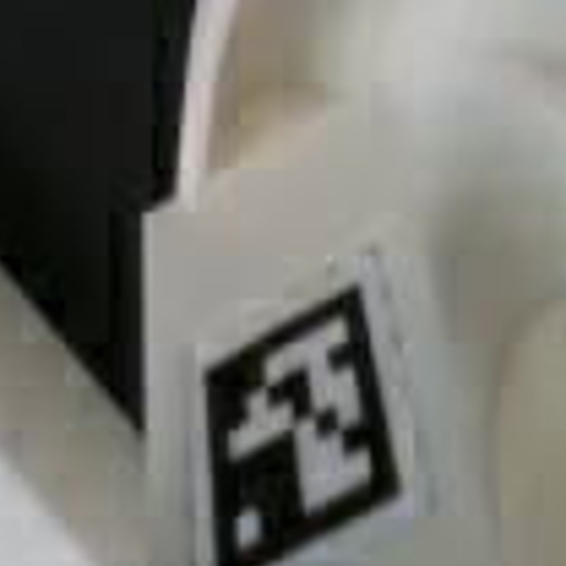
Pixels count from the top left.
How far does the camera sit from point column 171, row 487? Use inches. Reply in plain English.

Point column 171, row 487 lies at roughly 3.7 inches from the camera.

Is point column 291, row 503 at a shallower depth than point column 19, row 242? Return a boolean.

True

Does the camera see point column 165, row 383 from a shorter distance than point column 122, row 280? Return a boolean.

True

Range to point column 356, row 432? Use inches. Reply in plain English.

Relative to the camera, point column 356, row 432 sits at a depth of 3.5 inches.

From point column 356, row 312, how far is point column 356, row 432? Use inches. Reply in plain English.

Point column 356, row 312 and point column 356, row 432 sit about 0.4 inches from each other.

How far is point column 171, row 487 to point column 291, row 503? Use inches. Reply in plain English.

Taking depth into account, point column 171, row 487 and point column 291, row 503 are 0.6 inches apart.

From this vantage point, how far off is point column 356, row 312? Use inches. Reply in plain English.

Point column 356, row 312 is at a depth of 3.9 inches.

